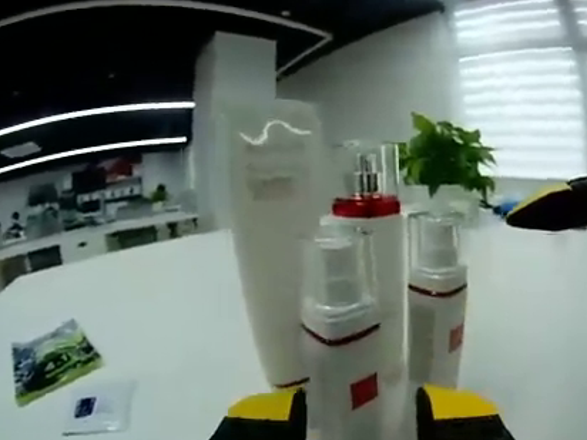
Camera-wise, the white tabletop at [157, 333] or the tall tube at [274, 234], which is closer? the tall tube
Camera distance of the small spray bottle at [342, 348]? 4.3 inches
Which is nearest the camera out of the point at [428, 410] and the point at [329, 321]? the point at [428, 410]
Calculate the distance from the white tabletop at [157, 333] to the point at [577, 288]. 21.5 inches
